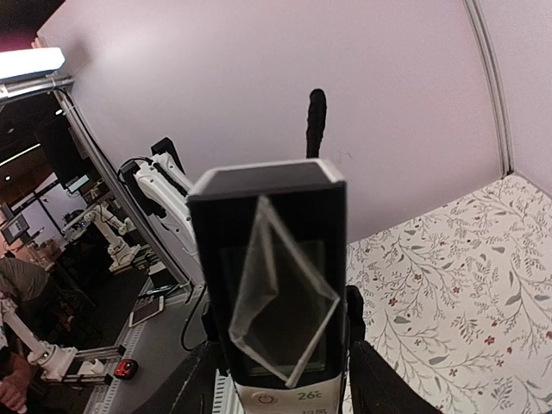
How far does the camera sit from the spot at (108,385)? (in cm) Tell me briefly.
62.5cm or so.
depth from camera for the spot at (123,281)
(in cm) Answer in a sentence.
Its depth is about 316.2cm.
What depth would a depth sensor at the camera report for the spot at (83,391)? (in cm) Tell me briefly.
Somewhere near 63.7cm.
